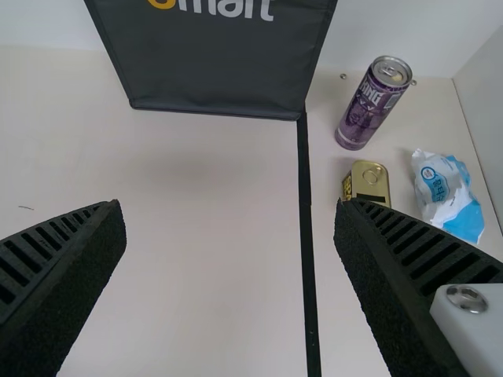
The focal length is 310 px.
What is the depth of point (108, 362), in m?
0.366
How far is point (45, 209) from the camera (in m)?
0.440
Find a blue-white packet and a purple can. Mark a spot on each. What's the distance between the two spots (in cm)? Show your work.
Blue-white packet: at (448, 192), depth ≈ 43.4 cm
Purple can: at (371, 104), depth ≈ 42.1 cm
Gap in the image plane ≈ 16.7 cm
Depth gap = 43.4 − 42.1 = 1.3 cm
Straight-line distance = √(gap in the image plane² + depth gap²) = √(16.7² + 1.3²) = 16.8 cm
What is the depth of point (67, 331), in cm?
7.5
